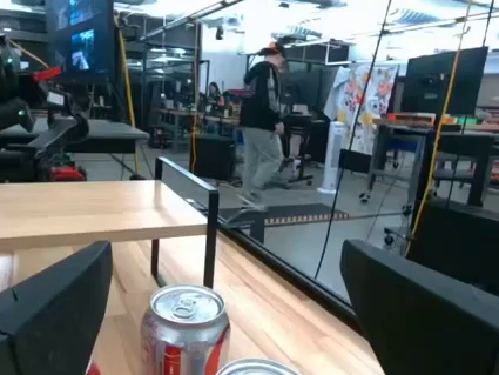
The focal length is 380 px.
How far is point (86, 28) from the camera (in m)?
1.196
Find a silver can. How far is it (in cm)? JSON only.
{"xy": [187, 321], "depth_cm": 25.9}
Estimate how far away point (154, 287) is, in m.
0.530
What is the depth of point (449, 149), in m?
1.901
